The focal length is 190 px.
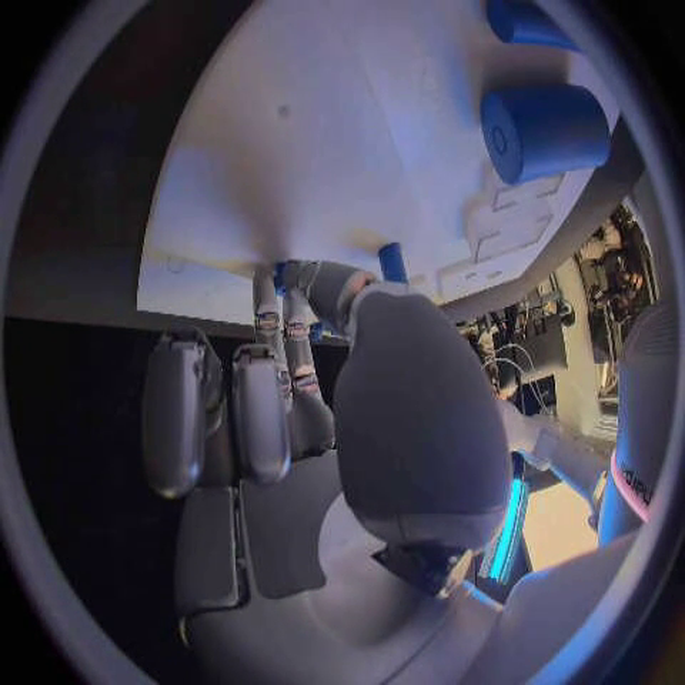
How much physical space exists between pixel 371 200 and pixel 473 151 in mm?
61

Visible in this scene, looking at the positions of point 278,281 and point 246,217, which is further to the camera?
point 278,281

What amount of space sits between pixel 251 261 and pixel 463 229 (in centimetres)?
16.3

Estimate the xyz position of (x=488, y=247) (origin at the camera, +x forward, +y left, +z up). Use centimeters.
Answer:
(11.9, -12.0, 6.0)

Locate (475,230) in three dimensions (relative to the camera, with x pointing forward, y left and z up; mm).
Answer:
(111, -101, 65)

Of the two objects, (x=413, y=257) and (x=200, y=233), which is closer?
(x=200, y=233)

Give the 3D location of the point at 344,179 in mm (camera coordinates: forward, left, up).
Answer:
(79, -3, 62)

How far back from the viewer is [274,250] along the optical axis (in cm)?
11.4

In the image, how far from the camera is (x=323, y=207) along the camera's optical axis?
0.305ft

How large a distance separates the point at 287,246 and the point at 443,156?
98 millimetres

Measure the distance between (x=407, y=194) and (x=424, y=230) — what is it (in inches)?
1.58

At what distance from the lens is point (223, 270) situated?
0.388 ft

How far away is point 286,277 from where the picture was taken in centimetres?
11.8

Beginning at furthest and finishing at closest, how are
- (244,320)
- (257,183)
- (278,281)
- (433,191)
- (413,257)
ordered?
(244,320) > (413,257) > (278,281) > (433,191) > (257,183)

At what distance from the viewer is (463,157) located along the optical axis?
70 mm

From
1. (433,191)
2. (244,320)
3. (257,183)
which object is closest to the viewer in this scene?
(257,183)

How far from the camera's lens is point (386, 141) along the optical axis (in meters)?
0.06

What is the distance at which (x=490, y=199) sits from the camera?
0.09 m

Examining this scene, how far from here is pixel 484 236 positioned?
0.11m

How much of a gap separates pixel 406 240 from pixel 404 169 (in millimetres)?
59

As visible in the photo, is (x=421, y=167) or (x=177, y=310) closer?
(x=421, y=167)

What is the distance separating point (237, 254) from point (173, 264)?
1.82 inches

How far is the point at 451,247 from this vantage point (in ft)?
0.49
